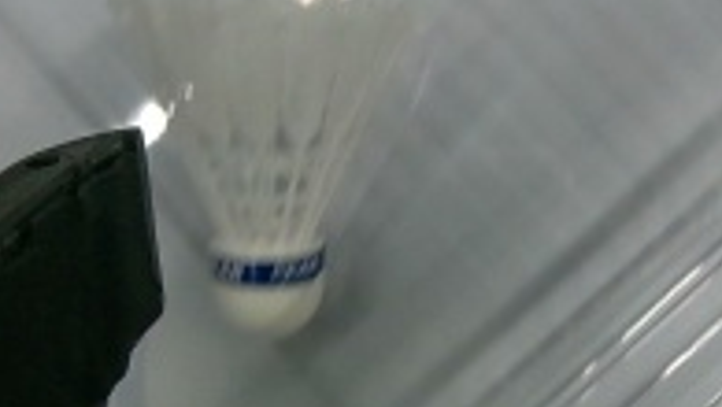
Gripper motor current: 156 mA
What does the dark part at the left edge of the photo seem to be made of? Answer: It seems to be made of hard plastic or rubber.
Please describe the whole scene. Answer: A white shuttlecock with a blue band around its base is in front of a grey surface, with its rounded end toward the bottom of the photo. A dark gripper part comes in from the left, and shiny ridges run diagonally at the lower right. The picture is rather blurry.
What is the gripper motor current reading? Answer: The gripper motor current is 156 mA.
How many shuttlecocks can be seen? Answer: There is one shuttlecock.
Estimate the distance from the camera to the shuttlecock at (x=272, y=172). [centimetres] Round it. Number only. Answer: 20
